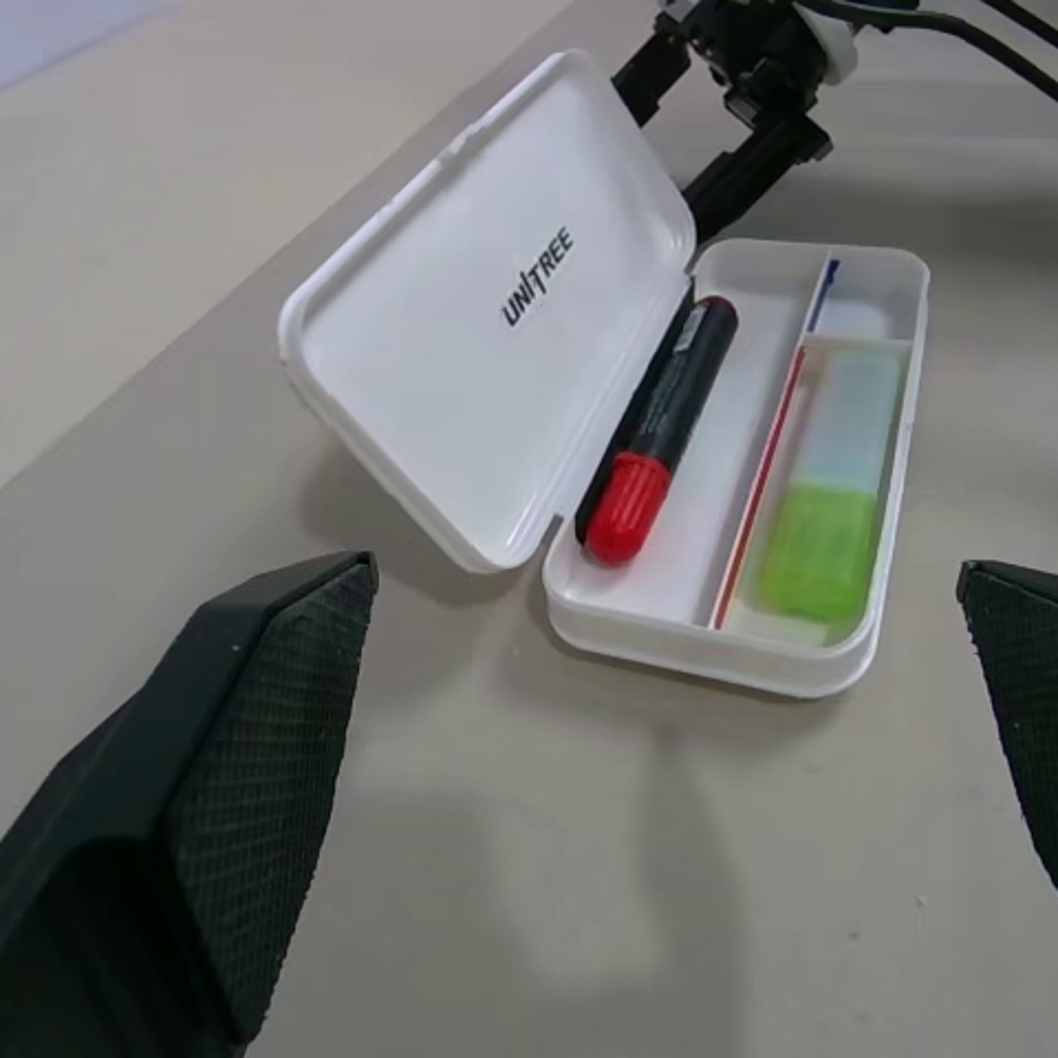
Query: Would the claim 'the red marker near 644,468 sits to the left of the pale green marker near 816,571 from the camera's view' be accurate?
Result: Yes
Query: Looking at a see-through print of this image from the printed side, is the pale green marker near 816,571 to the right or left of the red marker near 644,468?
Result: Right
